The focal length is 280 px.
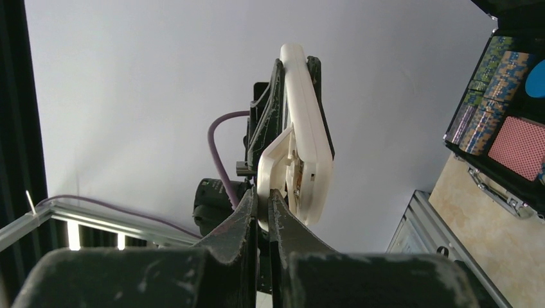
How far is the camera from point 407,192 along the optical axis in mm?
651

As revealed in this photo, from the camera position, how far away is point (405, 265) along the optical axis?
0.03m

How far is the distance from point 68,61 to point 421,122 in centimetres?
78.0

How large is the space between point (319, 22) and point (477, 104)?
1.008 feet

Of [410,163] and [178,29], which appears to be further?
[410,163]

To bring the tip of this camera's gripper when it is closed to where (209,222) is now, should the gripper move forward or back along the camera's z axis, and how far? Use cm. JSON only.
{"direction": "forward", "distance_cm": 15.2}

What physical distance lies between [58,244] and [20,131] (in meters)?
1.20

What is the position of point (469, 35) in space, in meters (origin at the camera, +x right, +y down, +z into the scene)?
(0.366, -0.224, 0.510)

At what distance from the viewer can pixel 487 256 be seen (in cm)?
40.7

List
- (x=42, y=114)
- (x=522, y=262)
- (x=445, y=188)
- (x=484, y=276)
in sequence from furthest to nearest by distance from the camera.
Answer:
1. (x=42, y=114)
2. (x=445, y=188)
3. (x=484, y=276)
4. (x=522, y=262)

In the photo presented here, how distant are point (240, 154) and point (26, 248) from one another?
104.34 inches

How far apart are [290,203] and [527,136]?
387 millimetres

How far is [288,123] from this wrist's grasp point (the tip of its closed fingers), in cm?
4.6

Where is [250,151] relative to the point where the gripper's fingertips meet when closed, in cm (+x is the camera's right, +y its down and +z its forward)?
(-1.3, -2.4, 6.2)

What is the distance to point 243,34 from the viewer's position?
0.55m

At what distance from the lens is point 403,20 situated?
51.2cm

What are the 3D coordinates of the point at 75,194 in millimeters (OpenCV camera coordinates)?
(-543, 107, 756)

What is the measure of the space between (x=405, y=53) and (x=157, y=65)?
507 mm

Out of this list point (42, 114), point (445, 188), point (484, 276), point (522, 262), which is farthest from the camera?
point (42, 114)

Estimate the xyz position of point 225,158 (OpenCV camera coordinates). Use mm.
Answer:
(-112, 7, 666)

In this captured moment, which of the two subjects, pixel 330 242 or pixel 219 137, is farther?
pixel 330 242

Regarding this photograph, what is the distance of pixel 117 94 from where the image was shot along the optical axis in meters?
0.63

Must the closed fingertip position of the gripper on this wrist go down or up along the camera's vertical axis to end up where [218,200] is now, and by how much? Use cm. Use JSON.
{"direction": "down", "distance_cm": 2.7}

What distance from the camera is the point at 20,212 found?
2.04 meters

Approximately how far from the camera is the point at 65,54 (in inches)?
23.72

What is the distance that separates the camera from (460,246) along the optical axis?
0.46 metres

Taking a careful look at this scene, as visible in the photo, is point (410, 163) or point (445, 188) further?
point (410, 163)
